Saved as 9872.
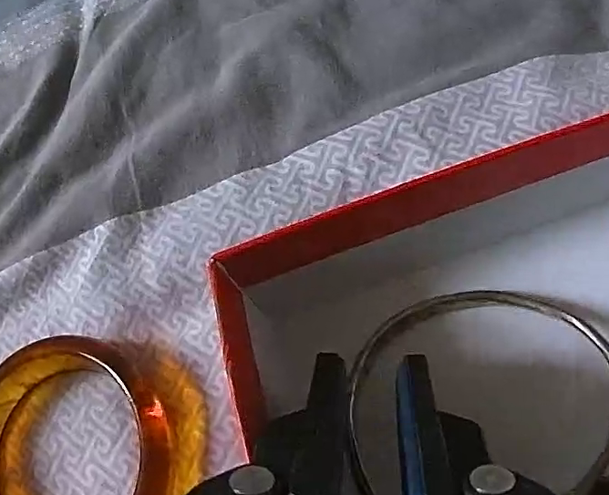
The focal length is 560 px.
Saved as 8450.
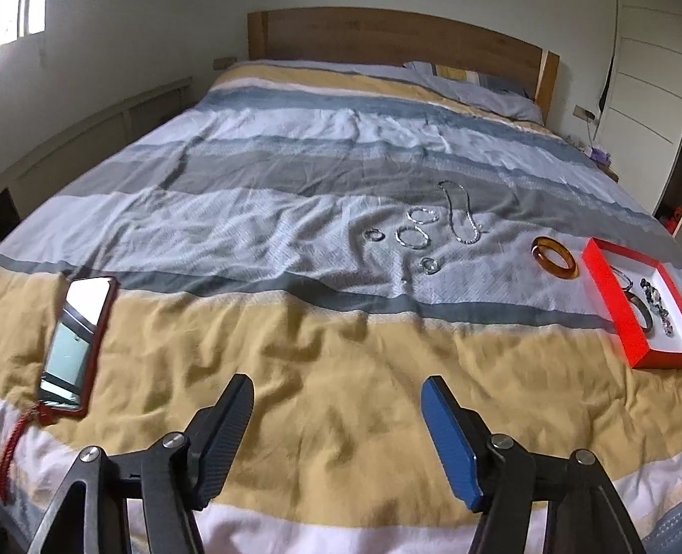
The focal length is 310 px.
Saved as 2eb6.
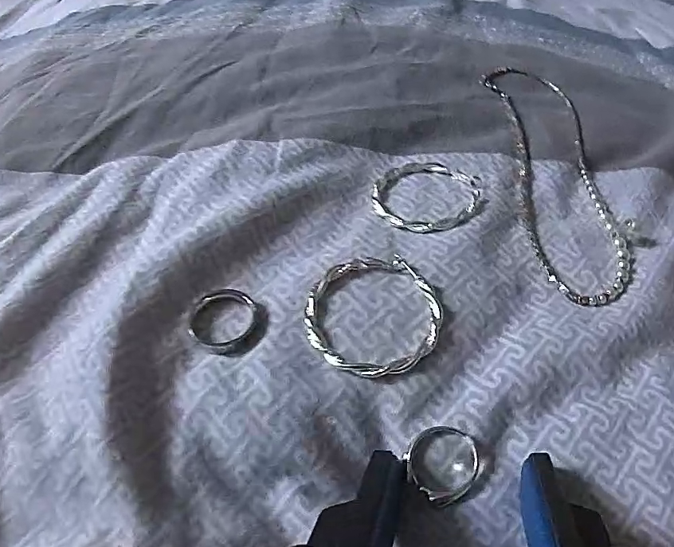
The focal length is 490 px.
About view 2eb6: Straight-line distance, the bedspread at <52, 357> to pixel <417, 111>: 18.2 cm.
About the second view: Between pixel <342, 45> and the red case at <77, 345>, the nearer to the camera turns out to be the red case at <77, 345>.
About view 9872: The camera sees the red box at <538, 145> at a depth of 12.5 cm.
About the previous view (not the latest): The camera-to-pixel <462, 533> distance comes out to 12.8 cm.
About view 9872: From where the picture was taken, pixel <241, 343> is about 12.4 cm away.
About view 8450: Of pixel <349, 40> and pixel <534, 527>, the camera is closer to pixel <534, 527>.
